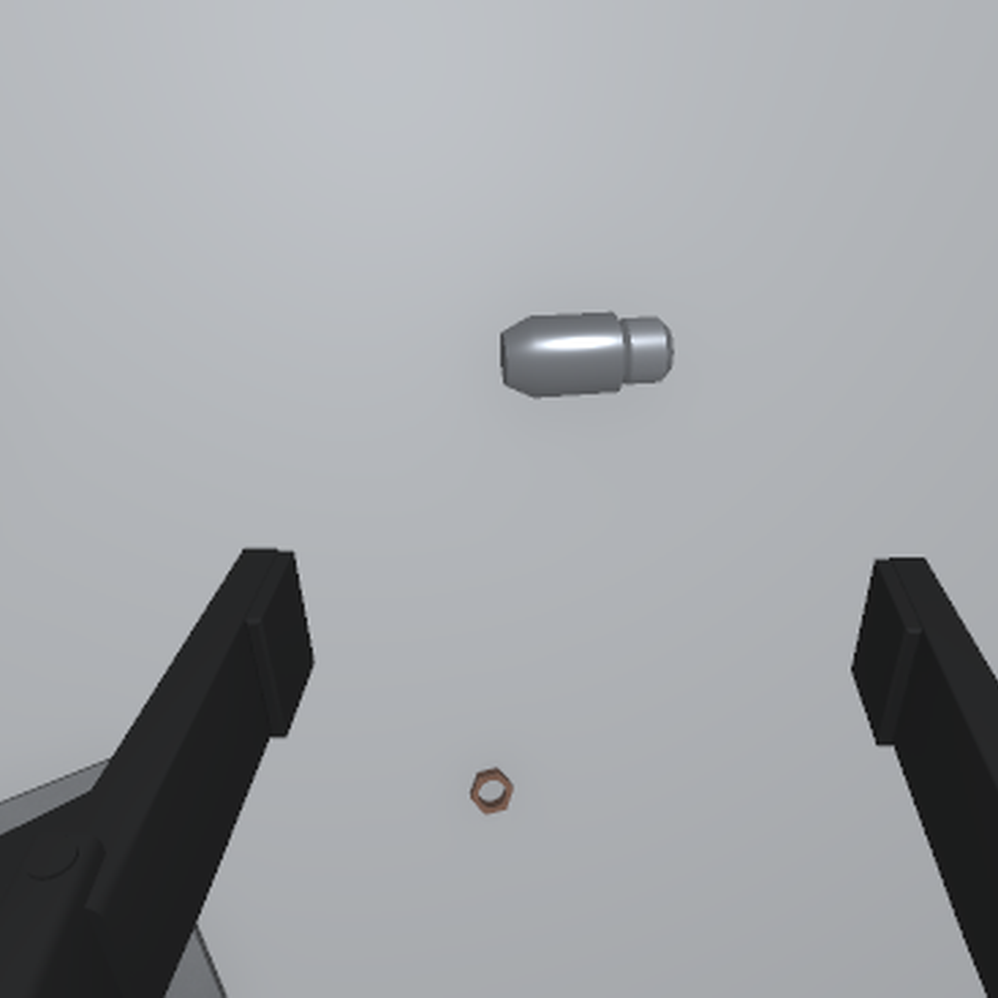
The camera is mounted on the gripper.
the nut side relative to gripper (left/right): Left
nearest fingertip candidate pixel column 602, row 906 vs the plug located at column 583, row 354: The plug located at column 583, row 354
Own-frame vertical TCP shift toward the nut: Down
